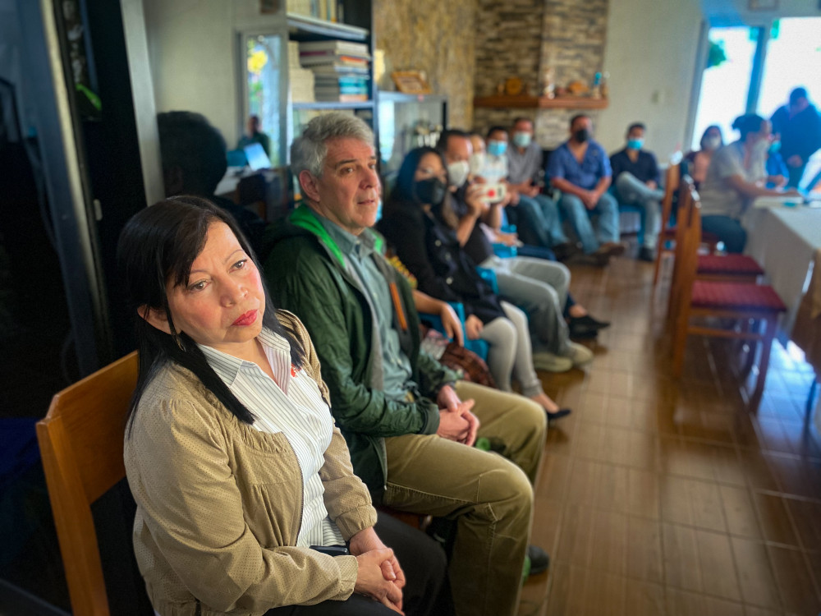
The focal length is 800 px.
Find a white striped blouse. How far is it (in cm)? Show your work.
Pixel: (287, 419)
Edges: (259, 335), (340, 544)
Apparent size = sqrt((340 - 259)**2 + (544 - 335)**2) = 224 px
Actual size ~ 51.7 cm
Distance from the camera = focal length * actual size / apparent size = 800 * 51.7 / 224 = 184.6 cm
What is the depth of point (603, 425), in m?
3.297
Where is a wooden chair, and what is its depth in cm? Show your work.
Pixel: (716, 296)
Edges: (681, 187), (763, 384)
Apparent size = sqrt((763 - 681)**2 + (384 - 187)**2) = 213 px
Actual size ~ 93.1 cm
Distance from the camera = focal length * actual size / apparent size = 800 * 93.1 / 213 = 349.7 cm
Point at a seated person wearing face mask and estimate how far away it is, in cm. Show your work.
Pixel: (512, 272)
Edges: (438, 142), (573, 365)
Apparent size = sqrt((573 - 438)**2 + (365 - 142)**2) = 261 px
Actual size ~ 120.0 cm
Distance from the camera = focal length * actual size / apparent size = 800 * 120.0 / 261 = 367.8 cm
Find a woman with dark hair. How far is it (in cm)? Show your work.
Pixel: (456, 271)
Edges: (400, 167), (548, 416)
Apparent size = sqrt((548 - 400)**2 + (416 - 167)**2) = 290 px
Actual size ~ 114.6 cm
Distance from the camera = focal length * actual size / apparent size = 800 * 114.6 / 290 = 316.1 cm
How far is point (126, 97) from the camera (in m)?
2.107
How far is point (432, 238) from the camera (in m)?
3.165
